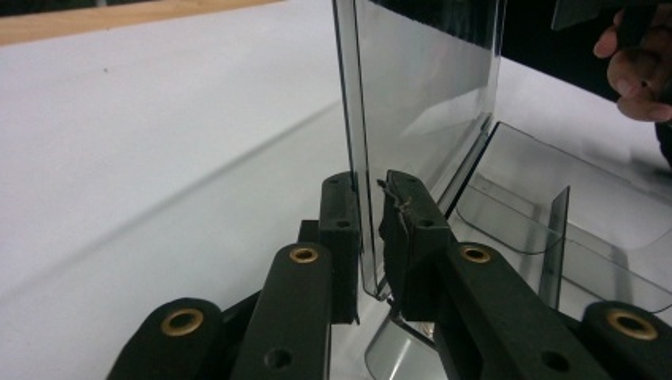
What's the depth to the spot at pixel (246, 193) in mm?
Roughly 194 mm

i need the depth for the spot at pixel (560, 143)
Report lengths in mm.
Roughly 335 mm

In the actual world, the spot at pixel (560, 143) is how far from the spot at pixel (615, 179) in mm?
Roughly 134 mm

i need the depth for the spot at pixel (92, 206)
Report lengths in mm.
Roughly 165 mm

